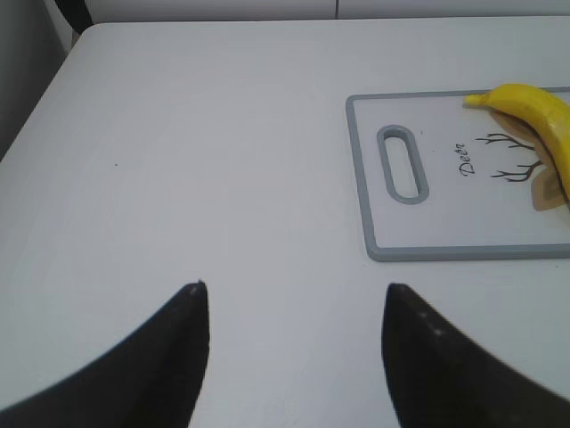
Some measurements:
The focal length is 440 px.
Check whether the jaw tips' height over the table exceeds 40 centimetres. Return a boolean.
False
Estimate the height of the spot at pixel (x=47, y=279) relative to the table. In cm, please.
0
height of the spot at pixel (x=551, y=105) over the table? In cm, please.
4
